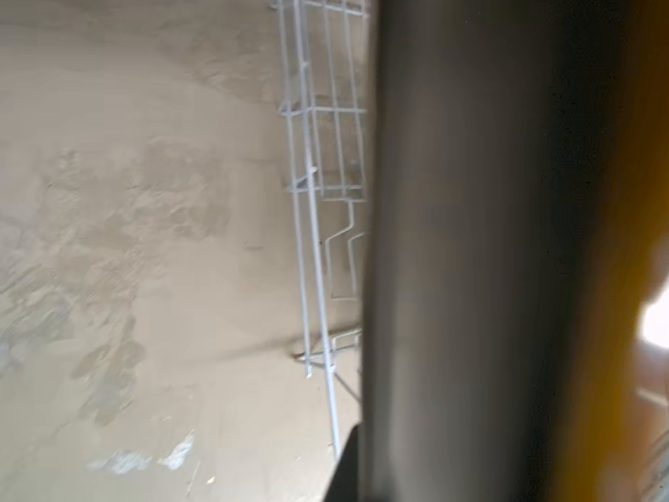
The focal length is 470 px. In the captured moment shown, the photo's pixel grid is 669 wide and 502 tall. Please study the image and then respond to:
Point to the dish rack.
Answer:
(322,68)

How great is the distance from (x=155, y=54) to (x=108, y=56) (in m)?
0.036

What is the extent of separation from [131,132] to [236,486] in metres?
0.293

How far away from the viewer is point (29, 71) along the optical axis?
1.301 ft

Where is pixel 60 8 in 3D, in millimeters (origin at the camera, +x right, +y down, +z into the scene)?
(-222, -190, 409)

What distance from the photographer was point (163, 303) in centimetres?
42.7

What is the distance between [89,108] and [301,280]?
0.225 metres

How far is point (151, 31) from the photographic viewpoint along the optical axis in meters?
0.438

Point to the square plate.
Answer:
[495, 213]

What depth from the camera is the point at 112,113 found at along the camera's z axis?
419 mm

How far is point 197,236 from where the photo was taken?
0.442 meters

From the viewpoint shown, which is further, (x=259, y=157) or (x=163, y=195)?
(x=259, y=157)

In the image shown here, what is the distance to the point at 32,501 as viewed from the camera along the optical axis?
1.260 ft

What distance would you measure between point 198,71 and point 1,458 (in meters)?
0.308

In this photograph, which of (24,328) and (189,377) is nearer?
(24,328)

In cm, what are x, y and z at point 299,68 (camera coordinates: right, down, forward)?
(-3.4, -17.9, 48.3)

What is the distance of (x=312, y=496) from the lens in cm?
47.0

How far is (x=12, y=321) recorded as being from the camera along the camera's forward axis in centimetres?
38.4

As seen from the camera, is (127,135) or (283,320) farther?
(283,320)
